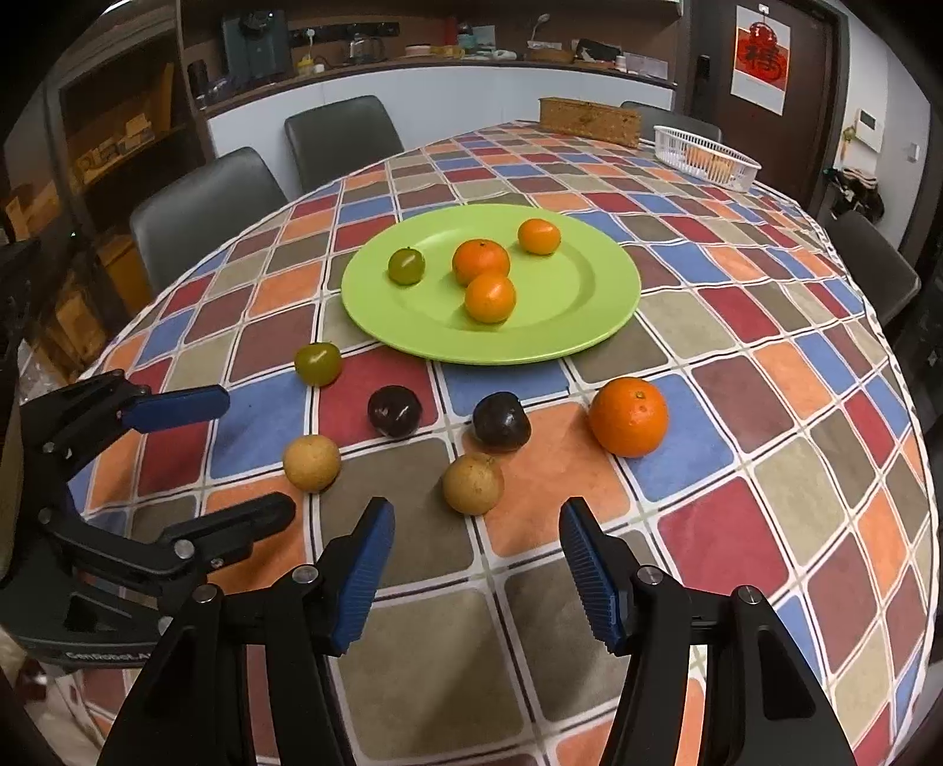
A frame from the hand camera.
Input: Check whether the width of the small orange at [489, 296] is under 10 millimetres. Yes or no?
Output: no
Input: When you look at this photo, can you tell me which of the two, the white basket or the wicker box at [561, 115], is positioned farther away from the camera that took it?
Output: the wicker box
